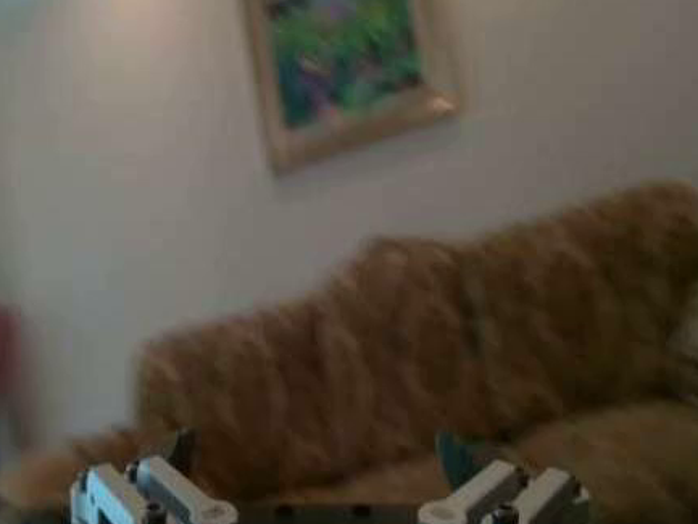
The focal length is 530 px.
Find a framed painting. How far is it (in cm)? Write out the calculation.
Pixel: (352, 71)
Endpoints: (253, 61), (433, 23)
Span in pixels = sqrt((433 - 253)^2 + (61 - 23)^2) = 184 px
Physical span ≈ 74.4 cm
Distance = focal length * physical span / span in pixels = 530 * 74.4 / 184 = 214.3 cm
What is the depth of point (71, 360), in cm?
236.1
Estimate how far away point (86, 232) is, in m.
2.378
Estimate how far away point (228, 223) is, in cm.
224.2
